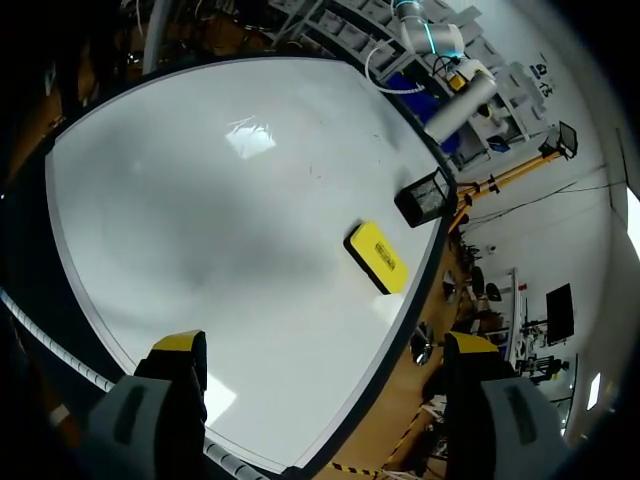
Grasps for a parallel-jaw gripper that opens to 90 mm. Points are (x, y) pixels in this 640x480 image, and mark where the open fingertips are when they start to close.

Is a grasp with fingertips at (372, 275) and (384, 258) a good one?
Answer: No

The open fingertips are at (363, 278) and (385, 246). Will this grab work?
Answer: Yes

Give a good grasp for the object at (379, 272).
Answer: [[355, 273], [364, 219]]

